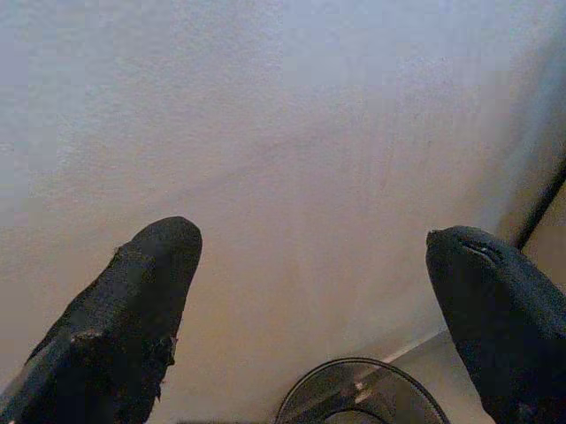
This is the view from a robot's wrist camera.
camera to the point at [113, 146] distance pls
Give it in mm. 190 mm
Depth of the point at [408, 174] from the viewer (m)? 0.329 m
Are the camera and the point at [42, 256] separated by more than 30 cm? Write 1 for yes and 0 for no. 0
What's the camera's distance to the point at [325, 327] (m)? 0.477 m
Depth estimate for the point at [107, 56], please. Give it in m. 0.162 m
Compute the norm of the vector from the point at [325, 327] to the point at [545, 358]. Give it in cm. 43.3 cm
